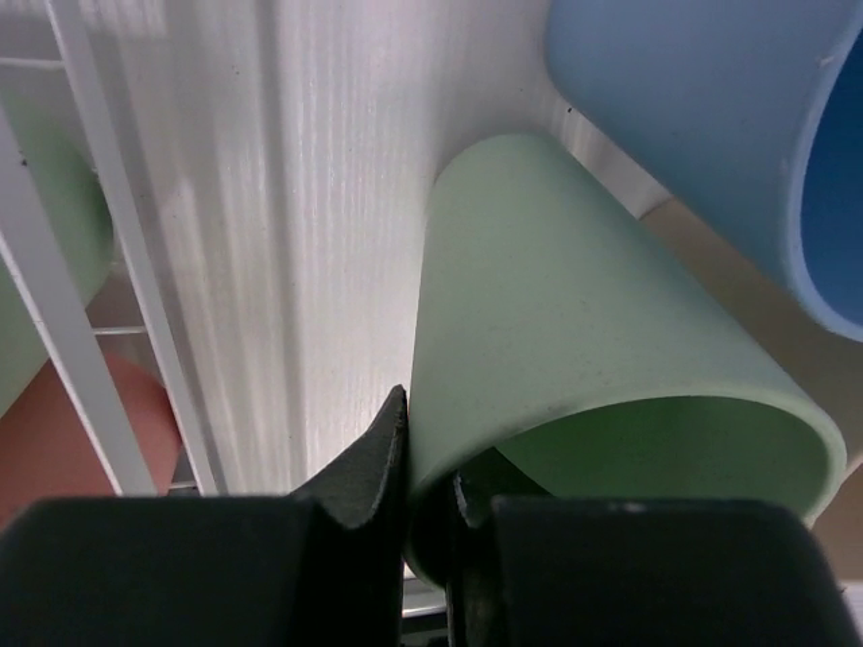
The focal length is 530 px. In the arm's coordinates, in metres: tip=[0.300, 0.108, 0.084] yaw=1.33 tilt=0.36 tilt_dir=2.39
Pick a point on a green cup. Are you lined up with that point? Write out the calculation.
Green cup: at (573, 356)
Going straight down, the gripper lands at: (389, 278)
Error right in the image ~ 0.018 m
Error up in the image ~ 0.045 m, ignoring height (the point only appears below the landing spot because of the viewpoint)
Image right, in the arm's axes = (cos(yaw), sin(yaw)) = (cos(1.33), sin(1.33)) = (0.238, 0.971)
Image up, in the arm's axes = (-sin(yaw), cos(yaw)) = (-0.971, 0.238)
Move = error right * image right + error up * image up = 0.018 * (0.238, 0.971) + 0.045 * (-0.971, 0.238) = (-0.039, 0.028) m
Goal = tip + move = (0.300, 0.108) + (-0.039, 0.028) = (0.261, 0.136) m
Length of the move = sqrt((-0.039)**2 + 0.028**2) = 0.048 m
Lined up (within 0.02 m)? 0.048 >= 0.02, so no
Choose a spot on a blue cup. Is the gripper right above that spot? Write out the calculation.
Blue cup: at (732, 97)
Going straight down, the gripper lands at: (389, 278)
Error right in the image ~ 0.041 m
Error up in the image ~ 0.083 m
Image right, in the arm's axes = (cos(yaw), sin(yaw)) = (cos(1.33), sin(1.33)) = (0.238, 0.971)
Image up, in the arm's axes = (-sin(yaw), cos(yaw)) = (-0.971, 0.238)
Move = error right * image right + error up * image up = 0.041 * (0.238, 0.971) + 0.083 * (-0.971, 0.238) = (-0.071, 0.060) m
Goal = tip + move = (0.300, 0.108) + (-0.071, 0.060) = (0.229, 0.168) m
Length of the move = sqrt((-0.071)**2 + 0.060**2) = 0.093 m
Lined up (within 0.02 m)? 0.093 >= 0.02, so no
